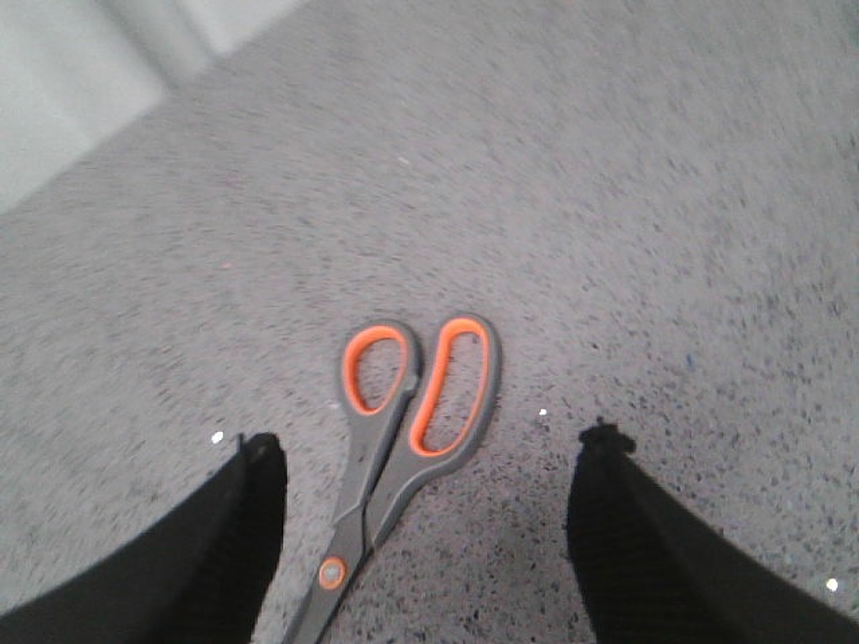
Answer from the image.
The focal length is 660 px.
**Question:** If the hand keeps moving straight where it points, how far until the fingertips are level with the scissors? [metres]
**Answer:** 0.136

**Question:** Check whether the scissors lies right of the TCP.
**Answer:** No.

